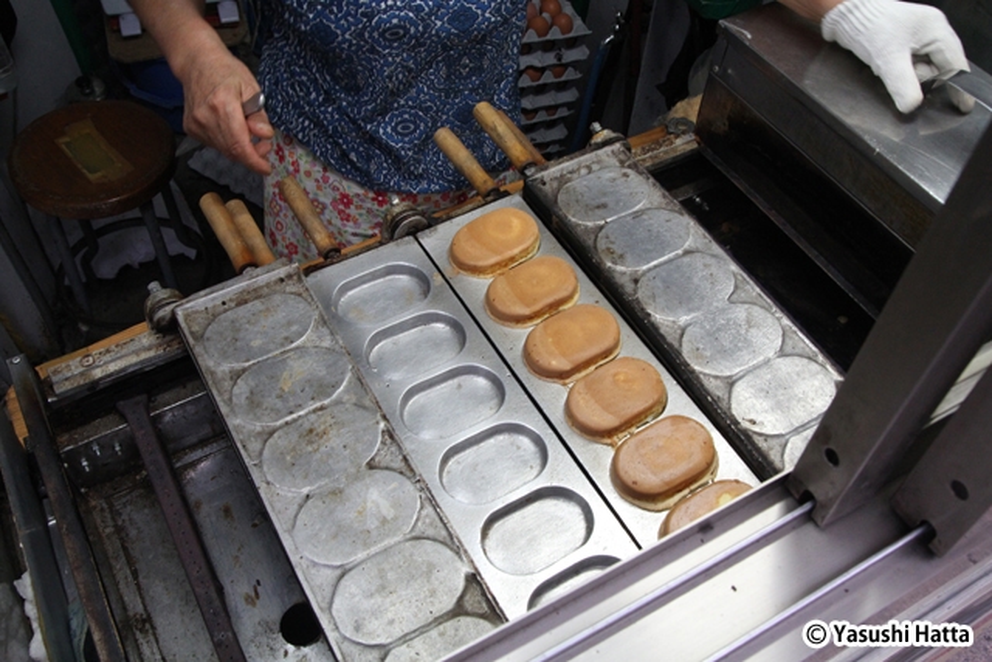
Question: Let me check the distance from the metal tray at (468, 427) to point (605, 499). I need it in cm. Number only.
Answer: 15.9

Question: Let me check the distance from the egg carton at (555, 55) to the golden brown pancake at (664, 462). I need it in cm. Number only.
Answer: 132.5

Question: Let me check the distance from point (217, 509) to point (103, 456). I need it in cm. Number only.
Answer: 13.3

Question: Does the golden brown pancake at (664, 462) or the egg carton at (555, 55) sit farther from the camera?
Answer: egg carton

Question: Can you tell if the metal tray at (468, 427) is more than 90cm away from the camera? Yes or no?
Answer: Yes.

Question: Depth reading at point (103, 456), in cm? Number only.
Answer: 116.9

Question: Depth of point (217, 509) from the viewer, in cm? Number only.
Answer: 118.9

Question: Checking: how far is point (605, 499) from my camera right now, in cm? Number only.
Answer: 104.4

